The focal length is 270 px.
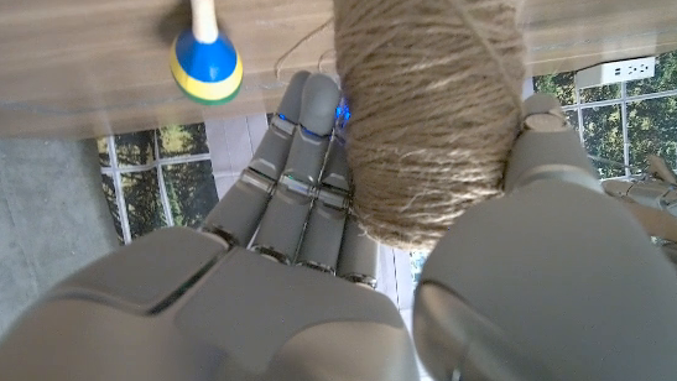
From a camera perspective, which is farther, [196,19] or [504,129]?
[196,19]

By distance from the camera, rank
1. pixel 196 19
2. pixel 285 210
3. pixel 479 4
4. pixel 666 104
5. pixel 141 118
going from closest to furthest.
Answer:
pixel 479 4 < pixel 285 210 < pixel 196 19 < pixel 141 118 < pixel 666 104

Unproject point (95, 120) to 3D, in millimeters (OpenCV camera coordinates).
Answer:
(-446, -118, 531)

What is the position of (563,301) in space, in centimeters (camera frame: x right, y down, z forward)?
(3.7, 1.7, 4.4)

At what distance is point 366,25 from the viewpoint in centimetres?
8.4

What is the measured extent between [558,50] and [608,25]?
9.6 cm

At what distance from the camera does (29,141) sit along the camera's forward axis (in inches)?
24.30

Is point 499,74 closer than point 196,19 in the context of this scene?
Yes

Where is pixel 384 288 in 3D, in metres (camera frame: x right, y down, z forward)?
(0.130, 0.258, 0.766)

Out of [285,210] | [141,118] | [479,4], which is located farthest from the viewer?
[141,118]

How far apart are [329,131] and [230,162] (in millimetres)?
671

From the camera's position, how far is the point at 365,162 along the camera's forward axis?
0.314 ft

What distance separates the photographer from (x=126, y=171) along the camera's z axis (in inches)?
28.35

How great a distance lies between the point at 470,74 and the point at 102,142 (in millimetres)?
881

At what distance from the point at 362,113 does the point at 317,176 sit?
28mm

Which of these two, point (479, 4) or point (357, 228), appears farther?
point (357, 228)

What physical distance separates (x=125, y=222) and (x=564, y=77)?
122.2 cm

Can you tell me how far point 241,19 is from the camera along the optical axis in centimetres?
24.0

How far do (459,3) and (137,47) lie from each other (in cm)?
29.8

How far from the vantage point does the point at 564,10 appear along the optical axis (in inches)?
12.32

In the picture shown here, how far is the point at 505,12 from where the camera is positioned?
0.076 m

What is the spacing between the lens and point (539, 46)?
442 millimetres

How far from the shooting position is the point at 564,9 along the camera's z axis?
30.9cm
